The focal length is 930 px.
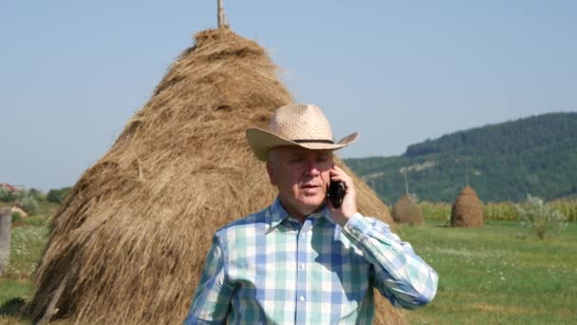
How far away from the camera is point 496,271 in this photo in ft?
53.3

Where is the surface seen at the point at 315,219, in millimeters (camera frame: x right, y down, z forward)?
(96, 201, 3316)

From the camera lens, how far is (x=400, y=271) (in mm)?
3127

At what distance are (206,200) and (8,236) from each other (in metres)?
6.01

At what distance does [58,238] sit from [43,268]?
0.32 meters

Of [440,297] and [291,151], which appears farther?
[440,297]

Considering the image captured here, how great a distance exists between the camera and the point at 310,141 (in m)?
3.35

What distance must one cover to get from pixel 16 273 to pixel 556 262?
37.9 ft

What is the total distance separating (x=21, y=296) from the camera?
10.6 m

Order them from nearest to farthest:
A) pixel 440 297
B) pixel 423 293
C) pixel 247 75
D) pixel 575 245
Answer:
pixel 423 293, pixel 247 75, pixel 440 297, pixel 575 245

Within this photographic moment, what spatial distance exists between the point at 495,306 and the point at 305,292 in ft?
28.6

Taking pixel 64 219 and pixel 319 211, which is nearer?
pixel 319 211

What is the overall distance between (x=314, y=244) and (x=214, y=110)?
581 cm

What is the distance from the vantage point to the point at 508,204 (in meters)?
51.5

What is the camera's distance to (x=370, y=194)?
8.91 meters

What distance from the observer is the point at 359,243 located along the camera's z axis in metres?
3.15

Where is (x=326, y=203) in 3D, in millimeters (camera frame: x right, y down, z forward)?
(136, 146, 3305)

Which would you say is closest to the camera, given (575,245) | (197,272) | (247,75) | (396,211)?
(197,272)

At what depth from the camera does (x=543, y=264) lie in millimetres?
18922

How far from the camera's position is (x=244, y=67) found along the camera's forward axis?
30.7ft

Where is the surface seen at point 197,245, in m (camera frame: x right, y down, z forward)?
(-0.75, 0.69, 7.75)

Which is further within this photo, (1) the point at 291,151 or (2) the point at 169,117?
(2) the point at 169,117

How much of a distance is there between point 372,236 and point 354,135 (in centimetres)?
80
